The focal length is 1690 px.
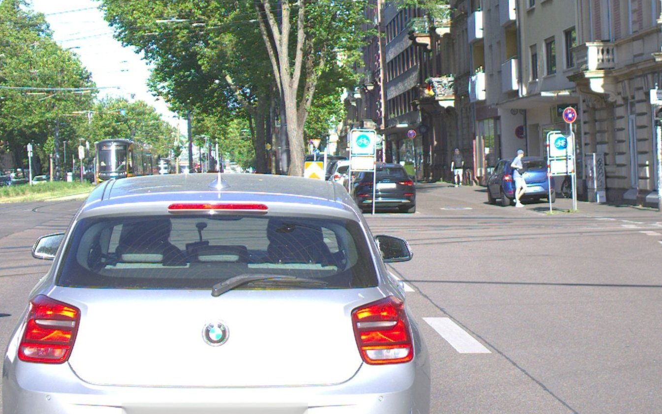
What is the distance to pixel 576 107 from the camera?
55632mm

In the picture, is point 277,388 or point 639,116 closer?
point 277,388

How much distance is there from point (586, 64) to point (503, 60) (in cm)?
1791

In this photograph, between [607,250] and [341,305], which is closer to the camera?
[341,305]

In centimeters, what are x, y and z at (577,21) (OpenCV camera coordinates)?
(852, -637, 5863)

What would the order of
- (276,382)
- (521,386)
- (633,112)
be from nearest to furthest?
(276,382) → (521,386) → (633,112)

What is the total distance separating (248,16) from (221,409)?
2747 inches

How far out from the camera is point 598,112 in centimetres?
5531

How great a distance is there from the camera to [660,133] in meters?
46.3

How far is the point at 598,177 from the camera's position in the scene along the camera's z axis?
2208 inches

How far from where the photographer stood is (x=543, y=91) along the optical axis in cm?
6635

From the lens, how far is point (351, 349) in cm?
623

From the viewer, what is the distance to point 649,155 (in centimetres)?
4946

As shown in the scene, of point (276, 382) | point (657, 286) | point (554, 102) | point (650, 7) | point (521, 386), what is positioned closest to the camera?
point (276, 382)

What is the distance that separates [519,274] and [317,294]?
1550 centimetres

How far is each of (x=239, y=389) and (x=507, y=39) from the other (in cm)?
6872

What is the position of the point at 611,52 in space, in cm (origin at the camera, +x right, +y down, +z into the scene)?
(829, -454, 5016)

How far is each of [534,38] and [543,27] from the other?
1.22 meters

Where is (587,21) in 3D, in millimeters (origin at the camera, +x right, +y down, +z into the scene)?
(8613, -6217, 57056)

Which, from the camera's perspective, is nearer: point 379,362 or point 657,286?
point 379,362

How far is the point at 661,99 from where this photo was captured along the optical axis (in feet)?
141

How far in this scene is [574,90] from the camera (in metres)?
55.4

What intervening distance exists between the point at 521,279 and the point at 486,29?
193 feet
